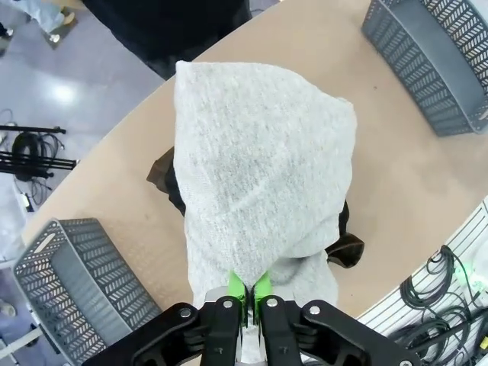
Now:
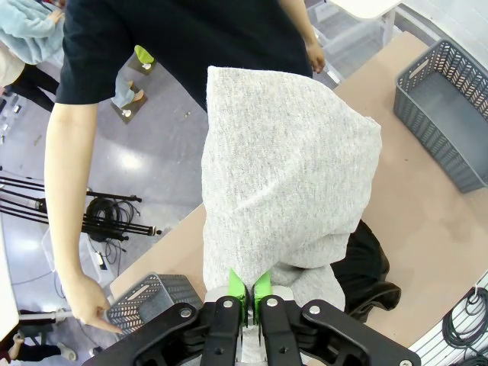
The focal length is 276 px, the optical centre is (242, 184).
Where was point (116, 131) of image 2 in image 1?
[43, 58]
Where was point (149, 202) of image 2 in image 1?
[73, 133]
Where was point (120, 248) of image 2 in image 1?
[46, 187]
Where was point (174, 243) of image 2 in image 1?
[83, 179]
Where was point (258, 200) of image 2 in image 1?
moved
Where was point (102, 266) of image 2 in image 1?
[29, 208]
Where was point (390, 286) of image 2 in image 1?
[350, 238]
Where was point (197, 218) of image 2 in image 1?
[110, 146]
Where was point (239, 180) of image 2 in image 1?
moved
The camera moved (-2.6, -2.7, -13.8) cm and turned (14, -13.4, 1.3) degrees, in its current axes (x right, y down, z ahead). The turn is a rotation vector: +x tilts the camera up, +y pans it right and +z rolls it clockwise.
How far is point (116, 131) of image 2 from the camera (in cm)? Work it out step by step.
Match in image 1: (43, 58)
Lens distortion: too large to triangulate
Estimated depth ≈ 214.7 cm
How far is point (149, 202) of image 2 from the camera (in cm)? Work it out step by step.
Match in image 1: (73, 133)
Lens distortion: too large to triangulate
Estimated depth ≈ 185.0 cm
